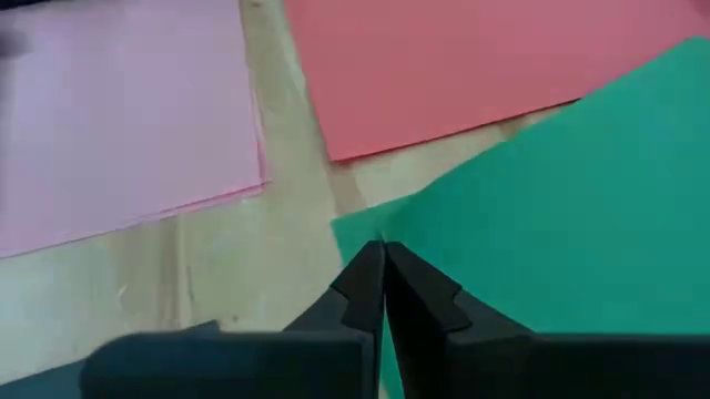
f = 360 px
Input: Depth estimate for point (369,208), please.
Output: Looks like 20.7 cm.
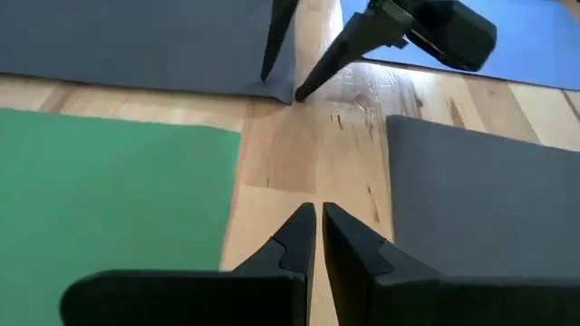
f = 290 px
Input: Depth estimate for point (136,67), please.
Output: Looks like 21.3 cm.
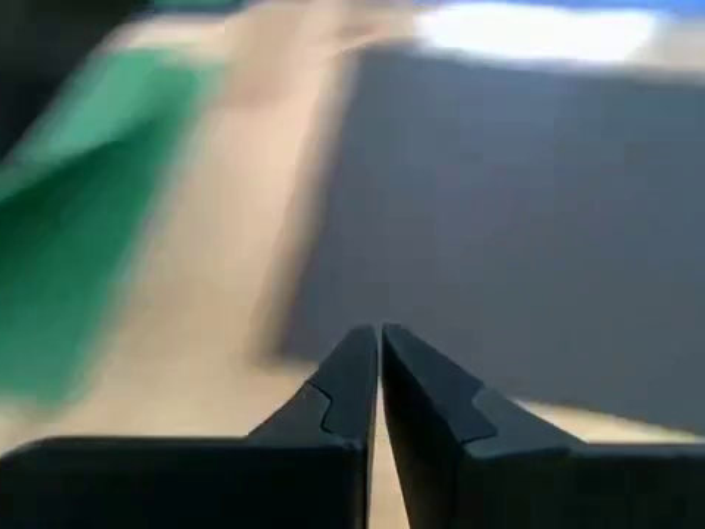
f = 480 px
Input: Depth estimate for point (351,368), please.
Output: Looks like 8.2 cm.
